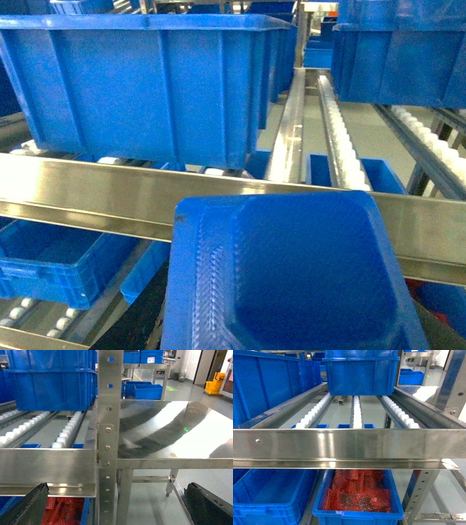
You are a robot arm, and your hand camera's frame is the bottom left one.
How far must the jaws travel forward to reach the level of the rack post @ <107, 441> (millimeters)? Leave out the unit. 290
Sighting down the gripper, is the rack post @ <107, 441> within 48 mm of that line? Nope.
